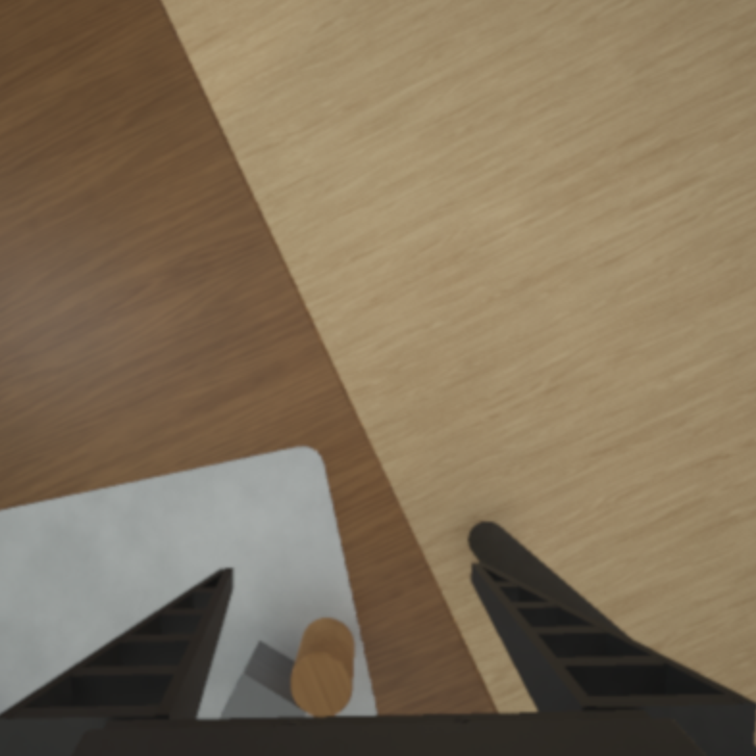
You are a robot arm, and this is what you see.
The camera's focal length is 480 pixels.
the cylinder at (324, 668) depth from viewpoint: 23 cm
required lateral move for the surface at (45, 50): left
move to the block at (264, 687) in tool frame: left by 4 cm / down by 8 cm / forward by 5 cm
